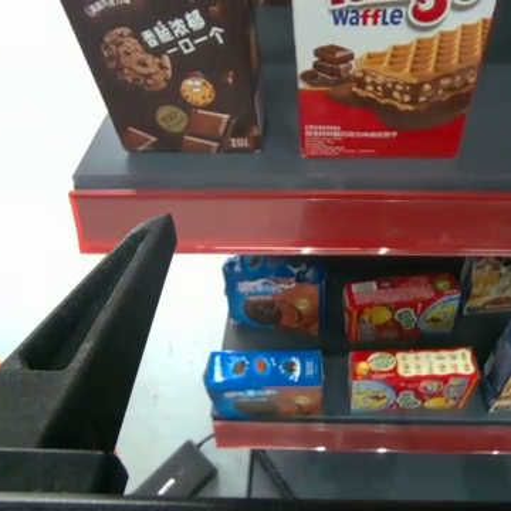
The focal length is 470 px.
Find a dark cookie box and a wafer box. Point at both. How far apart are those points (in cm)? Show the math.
Dark cookie box: pixel (171, 50), depth ≈ 23.2 cm
Wafer box: pixel (389, 51), depth ≈ 22.3 cm
Offset in the image plane ≈ 10.8 cm
Depth offset = 23.2 - 22.3 = 0.9 cm
Total distance = √(offset in the image plane² + depth offset²) = √(10.8² + 0.9²) = 10.8 cm
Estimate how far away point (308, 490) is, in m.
0.847
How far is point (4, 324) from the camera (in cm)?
114.4
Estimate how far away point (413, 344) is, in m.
0.622
